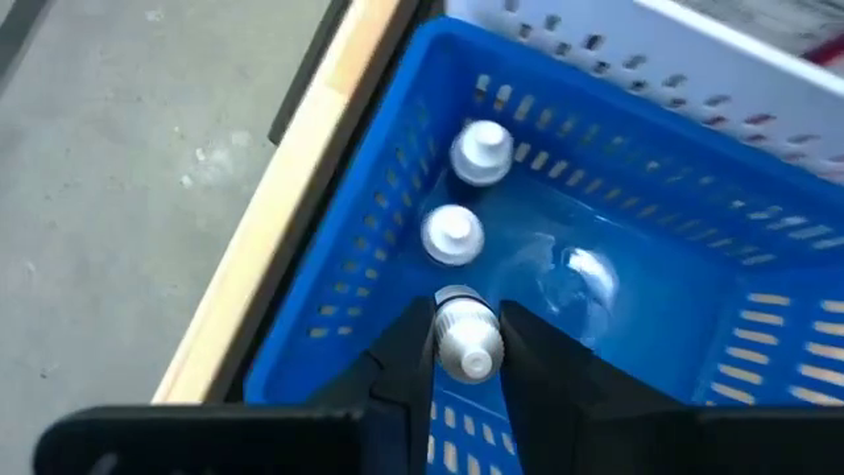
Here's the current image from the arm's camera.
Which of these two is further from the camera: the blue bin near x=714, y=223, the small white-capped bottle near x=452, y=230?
blue bin
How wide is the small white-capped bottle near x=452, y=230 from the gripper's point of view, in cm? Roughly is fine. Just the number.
2
